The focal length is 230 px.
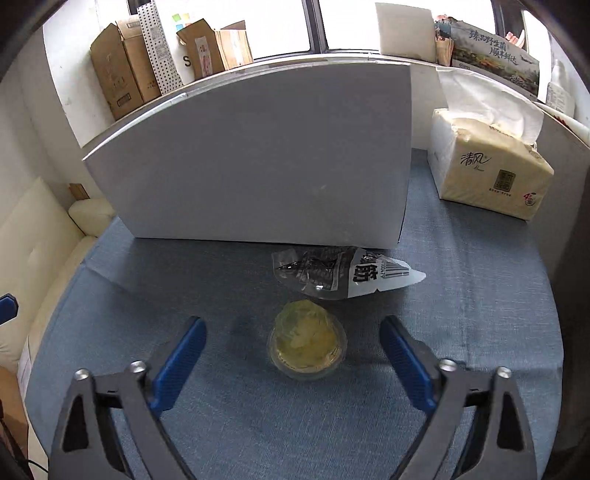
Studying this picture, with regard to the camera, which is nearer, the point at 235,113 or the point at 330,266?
the point at 235,113

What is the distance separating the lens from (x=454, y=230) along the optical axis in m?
0.163

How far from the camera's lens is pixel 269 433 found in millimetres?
98

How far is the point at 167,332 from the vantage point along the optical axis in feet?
0.484

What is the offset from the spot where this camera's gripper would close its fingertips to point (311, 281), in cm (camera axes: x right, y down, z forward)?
(1.1, -2.1, 0.1)

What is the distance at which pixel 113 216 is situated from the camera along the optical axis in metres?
0.591

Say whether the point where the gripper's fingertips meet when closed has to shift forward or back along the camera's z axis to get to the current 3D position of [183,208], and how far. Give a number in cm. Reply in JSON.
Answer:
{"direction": "forward", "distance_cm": 3.6}

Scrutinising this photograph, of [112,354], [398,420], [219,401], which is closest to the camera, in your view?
[398,420]

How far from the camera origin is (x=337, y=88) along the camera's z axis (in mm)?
80

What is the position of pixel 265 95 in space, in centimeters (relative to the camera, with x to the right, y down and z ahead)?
(-1.2, -7.6, 8.8)

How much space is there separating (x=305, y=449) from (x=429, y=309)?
11.5cm

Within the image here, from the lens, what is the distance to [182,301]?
0.536ft

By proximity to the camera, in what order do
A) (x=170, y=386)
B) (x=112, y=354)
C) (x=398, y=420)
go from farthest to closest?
(x=112, y=354)
(x=398, y=420)
(x=170, y=386)

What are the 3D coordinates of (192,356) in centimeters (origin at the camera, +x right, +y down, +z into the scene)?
(-4.5, 4.6, 8.9)

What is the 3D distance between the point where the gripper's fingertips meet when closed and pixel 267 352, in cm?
2.8

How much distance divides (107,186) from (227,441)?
0.241 m

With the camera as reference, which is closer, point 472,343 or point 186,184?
point 472,343

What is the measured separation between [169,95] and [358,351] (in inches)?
19.06

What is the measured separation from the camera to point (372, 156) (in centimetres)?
10.2

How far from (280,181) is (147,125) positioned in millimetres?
98

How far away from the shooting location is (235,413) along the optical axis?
0.352ft

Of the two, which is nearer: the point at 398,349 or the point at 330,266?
the point at 398,349

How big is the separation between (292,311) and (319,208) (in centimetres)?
6.4

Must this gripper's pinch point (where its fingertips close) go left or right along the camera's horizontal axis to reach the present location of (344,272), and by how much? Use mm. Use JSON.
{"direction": "right", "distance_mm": 29}

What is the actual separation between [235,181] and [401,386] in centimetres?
15.8

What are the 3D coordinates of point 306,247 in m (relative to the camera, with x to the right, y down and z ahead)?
(0.012, -0.006, 0.171)

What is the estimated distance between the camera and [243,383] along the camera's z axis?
119mm
